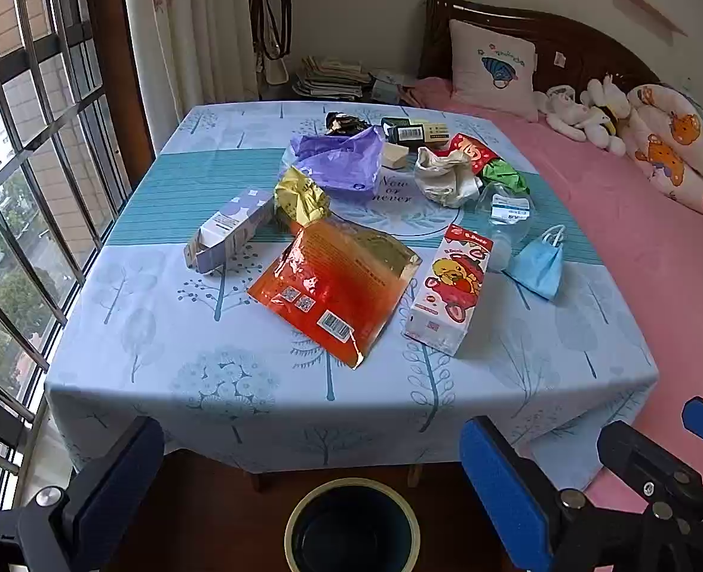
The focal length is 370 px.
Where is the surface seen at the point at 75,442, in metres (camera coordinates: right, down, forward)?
(-0.291, 0.162, 0.283)

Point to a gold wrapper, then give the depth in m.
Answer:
(301,201), 0.372 m

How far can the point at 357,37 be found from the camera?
51.84 inches

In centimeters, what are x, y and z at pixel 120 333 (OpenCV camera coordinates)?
(-21.2, 4.1, 28.9)

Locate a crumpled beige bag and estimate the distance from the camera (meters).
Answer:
[447,175], 0.451 meters

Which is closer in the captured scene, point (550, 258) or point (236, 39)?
point (550, 258)

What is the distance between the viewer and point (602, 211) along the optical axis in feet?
2.751

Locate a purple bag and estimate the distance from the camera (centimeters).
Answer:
(340, 158), 44.3 centimeters

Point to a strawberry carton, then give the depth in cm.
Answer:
(450, 296), 30.4 cm

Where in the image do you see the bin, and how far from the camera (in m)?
(352,540), 0.679 m

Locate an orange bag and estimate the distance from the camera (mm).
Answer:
(335, 290), 317 mm

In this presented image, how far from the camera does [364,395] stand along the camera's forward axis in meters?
0.277

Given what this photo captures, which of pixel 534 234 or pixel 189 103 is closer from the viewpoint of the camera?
pixel 534 234

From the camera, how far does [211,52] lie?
73.3cm

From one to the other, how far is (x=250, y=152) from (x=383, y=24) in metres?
1.229

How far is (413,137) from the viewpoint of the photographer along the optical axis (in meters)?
0.539

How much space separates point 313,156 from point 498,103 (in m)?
1.100

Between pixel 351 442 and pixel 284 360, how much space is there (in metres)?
0.103

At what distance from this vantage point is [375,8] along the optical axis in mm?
1225

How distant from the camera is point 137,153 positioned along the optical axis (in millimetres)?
836

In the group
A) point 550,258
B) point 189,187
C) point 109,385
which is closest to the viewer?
point 109,385

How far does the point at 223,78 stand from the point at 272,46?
0.335 metres

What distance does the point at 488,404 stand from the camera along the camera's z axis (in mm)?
288
